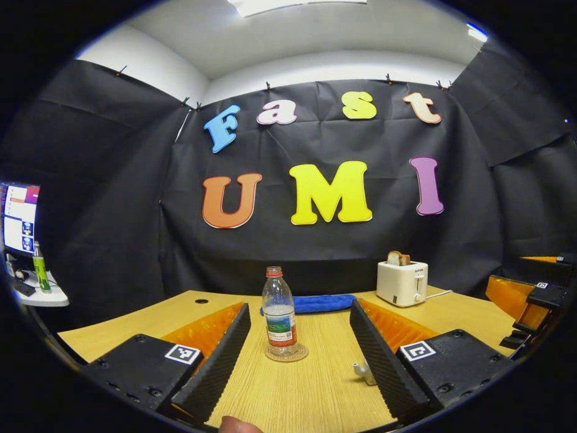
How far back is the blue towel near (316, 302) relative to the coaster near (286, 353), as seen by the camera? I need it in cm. Just about 29.6 cm.
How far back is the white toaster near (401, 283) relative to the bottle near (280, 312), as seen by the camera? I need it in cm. Just about 17.9 cm.
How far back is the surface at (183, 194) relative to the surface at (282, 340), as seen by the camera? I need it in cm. Just about 61.0 cm.
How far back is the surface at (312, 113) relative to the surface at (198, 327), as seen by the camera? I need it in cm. Just about 83.8 cm.
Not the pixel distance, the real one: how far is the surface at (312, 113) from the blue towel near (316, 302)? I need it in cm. Around 100.8 cm.
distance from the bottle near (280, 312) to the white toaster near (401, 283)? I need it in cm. That's roughly 39.4 cm.
